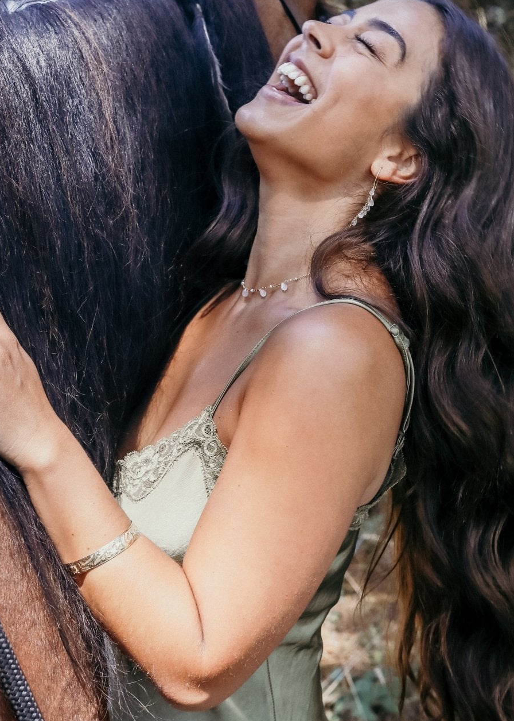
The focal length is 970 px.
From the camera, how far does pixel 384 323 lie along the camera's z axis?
3.81ft

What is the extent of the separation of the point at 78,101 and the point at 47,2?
0.16 metres

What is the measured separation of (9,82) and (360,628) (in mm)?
2534

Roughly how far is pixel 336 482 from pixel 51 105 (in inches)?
20.4

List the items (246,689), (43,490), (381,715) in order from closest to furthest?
(43,490) < (246,689) < (381,715)

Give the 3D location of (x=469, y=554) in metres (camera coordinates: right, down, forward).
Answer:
(0.30, 0.27, 1.39)

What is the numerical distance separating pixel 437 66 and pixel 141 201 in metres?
0.47

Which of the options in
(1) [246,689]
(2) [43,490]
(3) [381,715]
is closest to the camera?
(2) [43,490]

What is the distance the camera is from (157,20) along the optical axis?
1239 mm

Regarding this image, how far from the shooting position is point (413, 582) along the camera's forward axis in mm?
1512

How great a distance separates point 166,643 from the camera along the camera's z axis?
961 mm

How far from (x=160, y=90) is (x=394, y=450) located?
0.54 meters

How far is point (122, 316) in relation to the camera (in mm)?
1166

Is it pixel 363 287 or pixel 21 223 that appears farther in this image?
pixel 363 287

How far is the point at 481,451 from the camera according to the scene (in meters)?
1.32

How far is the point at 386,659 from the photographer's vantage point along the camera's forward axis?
254cm

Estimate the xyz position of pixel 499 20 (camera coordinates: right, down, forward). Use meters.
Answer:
(1.30, -1.83, 5.36)

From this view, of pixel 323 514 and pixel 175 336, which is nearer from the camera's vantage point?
pixel 323 514

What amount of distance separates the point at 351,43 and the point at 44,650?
886mm

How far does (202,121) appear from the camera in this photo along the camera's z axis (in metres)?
1.32

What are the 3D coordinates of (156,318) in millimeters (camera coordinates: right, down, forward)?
(-131, -54, 1260)

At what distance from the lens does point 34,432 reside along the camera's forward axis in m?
0.93

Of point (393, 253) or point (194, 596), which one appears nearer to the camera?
point (194, 596)
